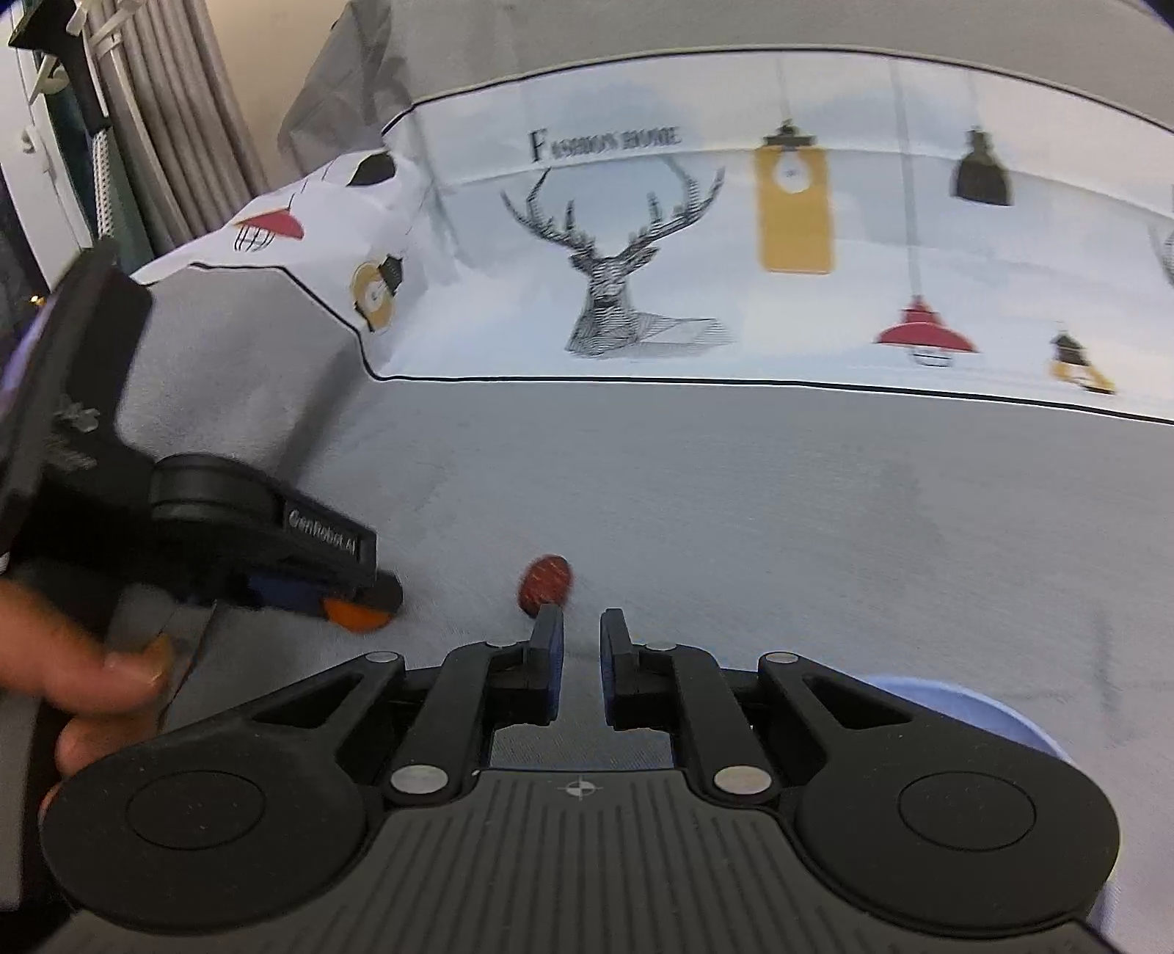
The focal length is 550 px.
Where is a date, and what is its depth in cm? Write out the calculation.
Location: (545, 578)
Opposite edges: (517, 594), (572, 574)
Size in the image = √((572 − 517)² + (594 − 574)²) = 59 px
Real size ≈ 2.8 cm
Distance = focal length × real size ÷ size in the image = 550 × 2.8 ÷ 59 = 26.1 cm
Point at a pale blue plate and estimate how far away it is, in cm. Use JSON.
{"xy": [976, 709], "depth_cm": 15.3}
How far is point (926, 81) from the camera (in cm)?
27.8
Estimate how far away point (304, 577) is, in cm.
18.1
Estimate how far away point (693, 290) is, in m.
0.42
